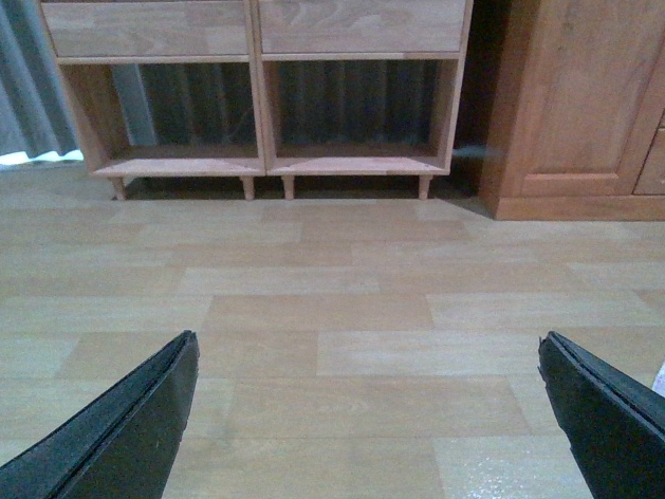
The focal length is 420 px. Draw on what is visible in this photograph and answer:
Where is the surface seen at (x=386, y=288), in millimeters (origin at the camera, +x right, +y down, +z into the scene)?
(129, 92, 1007)

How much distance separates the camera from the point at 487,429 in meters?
0.671

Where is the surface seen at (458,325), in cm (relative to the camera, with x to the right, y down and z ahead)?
(26.8, 16.1, 89.4)

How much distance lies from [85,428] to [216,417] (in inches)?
27.19

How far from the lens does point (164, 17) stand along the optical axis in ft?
3.724

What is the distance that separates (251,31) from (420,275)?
805 millimetres

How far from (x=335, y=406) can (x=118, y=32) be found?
113.9cm

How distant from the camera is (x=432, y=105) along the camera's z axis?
1499mm

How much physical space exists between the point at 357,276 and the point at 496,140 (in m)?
0.619

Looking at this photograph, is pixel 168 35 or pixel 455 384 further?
pixel 168 35

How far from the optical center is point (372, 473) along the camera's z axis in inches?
23.94

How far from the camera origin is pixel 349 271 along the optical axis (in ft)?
3.512

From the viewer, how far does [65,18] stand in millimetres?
1140

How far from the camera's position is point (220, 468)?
0.616 meters

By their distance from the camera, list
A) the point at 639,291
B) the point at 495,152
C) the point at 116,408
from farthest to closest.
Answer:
the point at 495,152 > the point at 639,291 > the point at 116,408

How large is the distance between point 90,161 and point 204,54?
0.552 m

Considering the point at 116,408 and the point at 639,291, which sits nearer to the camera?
the point at 116,408

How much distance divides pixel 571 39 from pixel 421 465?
3.492 ft

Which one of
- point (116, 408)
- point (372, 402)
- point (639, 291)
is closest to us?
point (116, 408)

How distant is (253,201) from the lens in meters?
1.439

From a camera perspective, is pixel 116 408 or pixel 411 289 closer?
pixel 116 408

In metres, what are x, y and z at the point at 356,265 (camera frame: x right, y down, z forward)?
(0.063, 0.043, 1.090)

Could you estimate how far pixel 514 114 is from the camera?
3.781 ft
